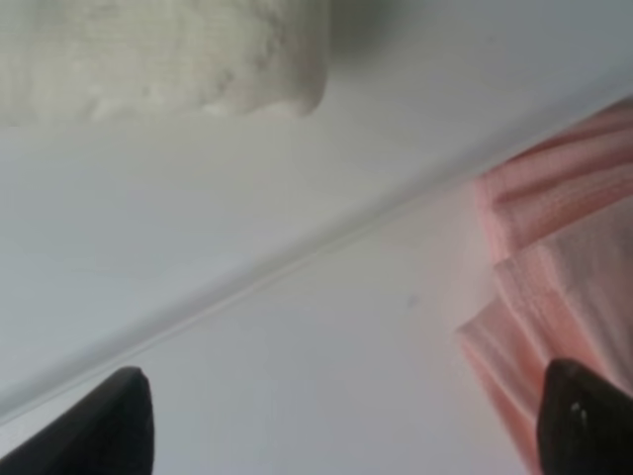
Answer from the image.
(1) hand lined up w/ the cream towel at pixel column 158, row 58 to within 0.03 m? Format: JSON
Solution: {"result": false}
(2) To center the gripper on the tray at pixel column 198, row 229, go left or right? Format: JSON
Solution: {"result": "left"}
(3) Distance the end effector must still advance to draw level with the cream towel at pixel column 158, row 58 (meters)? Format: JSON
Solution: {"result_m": 0.018}
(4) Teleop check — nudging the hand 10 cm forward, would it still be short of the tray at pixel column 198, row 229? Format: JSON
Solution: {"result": false}
